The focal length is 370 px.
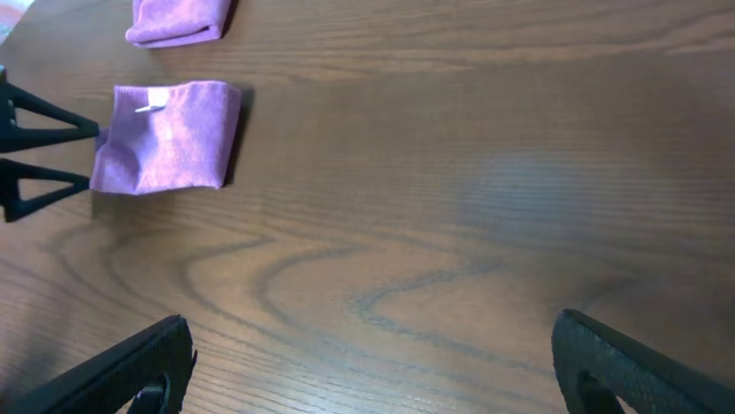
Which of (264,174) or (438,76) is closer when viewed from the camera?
(438,76)

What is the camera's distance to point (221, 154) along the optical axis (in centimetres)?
37.2

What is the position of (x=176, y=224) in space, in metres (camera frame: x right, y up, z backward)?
(-0.195, -0.020, -0.384)

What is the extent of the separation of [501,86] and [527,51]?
0.140 feet

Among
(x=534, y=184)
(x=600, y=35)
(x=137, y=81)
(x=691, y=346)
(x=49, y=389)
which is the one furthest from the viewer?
(x=137, y=81)

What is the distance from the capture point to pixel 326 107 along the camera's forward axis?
1.248 ft

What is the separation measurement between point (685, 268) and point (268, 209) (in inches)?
12.40

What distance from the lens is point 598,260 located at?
9.56 inches

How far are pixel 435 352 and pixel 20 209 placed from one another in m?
0.412

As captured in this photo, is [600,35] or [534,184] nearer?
[534,184]

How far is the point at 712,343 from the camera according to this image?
0.208 m

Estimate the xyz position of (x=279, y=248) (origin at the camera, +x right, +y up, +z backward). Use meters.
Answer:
(-0.075, -0.039, -0.330)

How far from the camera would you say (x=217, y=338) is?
0.314 m

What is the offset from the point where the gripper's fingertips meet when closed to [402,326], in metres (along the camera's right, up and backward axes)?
(0.028, -0.052, -0.173)

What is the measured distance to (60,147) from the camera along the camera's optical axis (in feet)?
1.707

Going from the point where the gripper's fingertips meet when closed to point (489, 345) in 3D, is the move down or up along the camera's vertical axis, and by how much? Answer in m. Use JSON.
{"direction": "down", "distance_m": 0.057}

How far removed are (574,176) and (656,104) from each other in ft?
0.266

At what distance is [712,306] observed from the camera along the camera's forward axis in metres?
0.214

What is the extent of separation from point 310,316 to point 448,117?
8.02 inches

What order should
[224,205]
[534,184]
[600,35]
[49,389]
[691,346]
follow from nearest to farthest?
[49,389]
[691,346]
[534,184]
[600,35]
[224,205]

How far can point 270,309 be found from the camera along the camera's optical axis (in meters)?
0.308

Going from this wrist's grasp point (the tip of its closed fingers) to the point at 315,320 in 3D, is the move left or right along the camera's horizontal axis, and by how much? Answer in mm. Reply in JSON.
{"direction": "left", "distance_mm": 38}

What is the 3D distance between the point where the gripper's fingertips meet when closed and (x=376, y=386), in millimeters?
186

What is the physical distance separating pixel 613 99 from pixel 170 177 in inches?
15.57

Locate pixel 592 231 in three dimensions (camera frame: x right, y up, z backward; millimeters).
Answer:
(155, -18, -251)

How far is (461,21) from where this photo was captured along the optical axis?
366 mm

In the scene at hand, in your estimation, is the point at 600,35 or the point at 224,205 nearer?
the point at 600,35
